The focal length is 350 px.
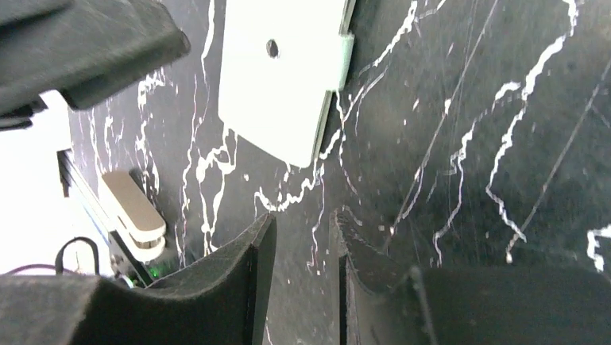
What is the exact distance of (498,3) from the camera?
0.107 m

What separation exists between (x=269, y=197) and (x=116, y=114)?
249 millimetres

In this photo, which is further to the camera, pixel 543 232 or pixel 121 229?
pixel 121 229

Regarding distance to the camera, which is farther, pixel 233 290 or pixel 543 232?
pixel 543 232

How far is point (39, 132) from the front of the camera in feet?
1.771

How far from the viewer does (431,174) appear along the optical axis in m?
0.134

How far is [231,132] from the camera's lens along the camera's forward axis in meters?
0.226

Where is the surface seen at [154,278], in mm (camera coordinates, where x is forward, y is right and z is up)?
(389, -170, -120)

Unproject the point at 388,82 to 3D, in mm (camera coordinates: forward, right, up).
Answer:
(140, 34, 37)

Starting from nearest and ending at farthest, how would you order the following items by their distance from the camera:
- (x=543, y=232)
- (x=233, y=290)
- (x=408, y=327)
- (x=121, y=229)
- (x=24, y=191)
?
(x=408, y=327) → (x=233, y=290) → (x=543, y=232) → (x=121, y=229) → (x=24, y=191)

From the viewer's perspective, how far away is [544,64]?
10.2 cm

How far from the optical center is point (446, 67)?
0.122 meters

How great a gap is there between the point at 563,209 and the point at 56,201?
2.374 ft

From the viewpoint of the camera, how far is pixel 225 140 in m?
0.232

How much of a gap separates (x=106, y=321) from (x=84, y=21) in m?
0.132

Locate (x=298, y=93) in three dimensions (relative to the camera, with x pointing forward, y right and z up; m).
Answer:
(0.158, -0.003, 0.036)

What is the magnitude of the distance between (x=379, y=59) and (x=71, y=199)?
0.645 metres

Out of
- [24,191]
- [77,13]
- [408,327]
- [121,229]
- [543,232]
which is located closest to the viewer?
[408,327]

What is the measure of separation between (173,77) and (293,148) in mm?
145

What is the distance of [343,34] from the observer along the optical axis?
14.0 cm

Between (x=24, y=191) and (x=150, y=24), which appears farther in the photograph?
(x=24, y=191)

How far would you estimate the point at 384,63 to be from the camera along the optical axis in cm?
13.9

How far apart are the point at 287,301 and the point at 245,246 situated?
0.432 ft
